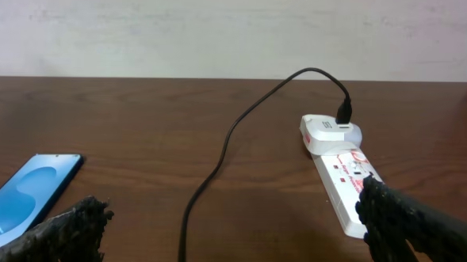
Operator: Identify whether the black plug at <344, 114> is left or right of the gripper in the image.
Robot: right
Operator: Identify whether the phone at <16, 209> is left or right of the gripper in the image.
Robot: left
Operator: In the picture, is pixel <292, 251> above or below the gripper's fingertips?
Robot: below
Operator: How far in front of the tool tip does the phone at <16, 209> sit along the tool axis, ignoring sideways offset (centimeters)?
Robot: 14.1 cm
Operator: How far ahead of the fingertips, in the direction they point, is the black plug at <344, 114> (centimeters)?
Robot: 23.6 cm
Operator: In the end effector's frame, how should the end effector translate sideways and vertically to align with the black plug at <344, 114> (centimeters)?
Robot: 15.9 cm right and 6.3 cm down
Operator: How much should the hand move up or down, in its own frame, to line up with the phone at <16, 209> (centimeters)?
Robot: 13.7 cm down
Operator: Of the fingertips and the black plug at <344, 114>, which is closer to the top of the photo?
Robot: the black plug at <344, 114>
